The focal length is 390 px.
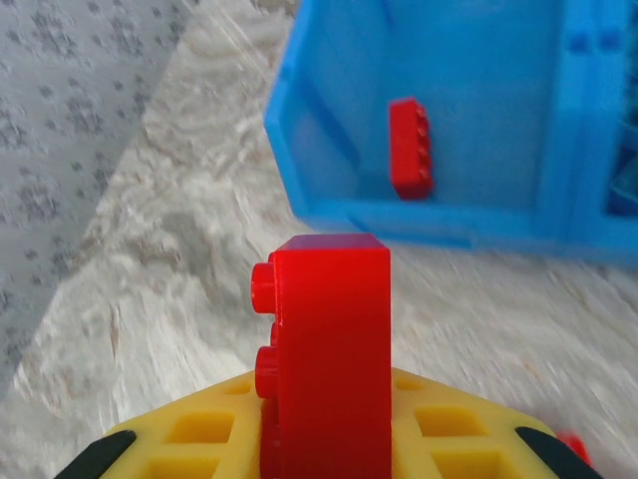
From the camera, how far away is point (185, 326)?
0.34m

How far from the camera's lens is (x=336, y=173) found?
275mm

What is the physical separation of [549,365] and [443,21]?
27.4 cm

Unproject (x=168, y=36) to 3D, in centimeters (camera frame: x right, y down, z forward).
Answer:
(-20.9, -28.1, 53.4)

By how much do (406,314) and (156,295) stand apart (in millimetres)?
233

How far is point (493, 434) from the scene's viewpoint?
60 millimetres

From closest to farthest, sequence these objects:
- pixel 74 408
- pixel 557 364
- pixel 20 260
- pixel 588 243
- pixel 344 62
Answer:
pixel 588 243 < pixel 557 364 < pixel 344 62 < pixel 74 408 < pixel 20 260

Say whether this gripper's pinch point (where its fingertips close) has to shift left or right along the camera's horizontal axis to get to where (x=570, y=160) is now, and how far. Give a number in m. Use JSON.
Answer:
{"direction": "right", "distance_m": 0.103}

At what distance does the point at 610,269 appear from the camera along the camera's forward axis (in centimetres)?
22.0

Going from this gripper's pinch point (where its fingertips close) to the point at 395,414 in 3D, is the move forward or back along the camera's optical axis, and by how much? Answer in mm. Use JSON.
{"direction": "back", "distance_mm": 25}

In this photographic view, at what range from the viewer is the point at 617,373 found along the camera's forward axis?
20.4 cm

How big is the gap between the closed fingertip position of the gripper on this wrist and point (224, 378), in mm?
234

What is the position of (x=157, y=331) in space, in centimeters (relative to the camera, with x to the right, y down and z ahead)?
(-14.6, 8.2, 34.7)

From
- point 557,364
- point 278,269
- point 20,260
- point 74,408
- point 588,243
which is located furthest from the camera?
point 20,260

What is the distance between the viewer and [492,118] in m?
0.28

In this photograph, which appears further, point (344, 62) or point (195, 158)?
point (195, 158)

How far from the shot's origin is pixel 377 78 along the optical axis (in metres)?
0.32

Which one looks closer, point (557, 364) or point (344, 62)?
point (557, 364)

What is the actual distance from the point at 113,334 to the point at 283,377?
0.36 metres

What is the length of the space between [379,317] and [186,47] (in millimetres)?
509

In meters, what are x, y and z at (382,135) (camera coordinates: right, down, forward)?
(0.049, -0.084, 0.311)

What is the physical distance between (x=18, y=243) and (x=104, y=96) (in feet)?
0.66

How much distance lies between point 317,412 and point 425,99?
0.951 ft

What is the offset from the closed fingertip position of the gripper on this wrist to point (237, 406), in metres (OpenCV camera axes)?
(-0.016, -0.004, -0.021)

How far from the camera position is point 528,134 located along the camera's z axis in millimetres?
262

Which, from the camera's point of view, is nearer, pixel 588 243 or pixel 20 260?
pixel 588 243

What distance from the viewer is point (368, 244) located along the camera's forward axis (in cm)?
6.8
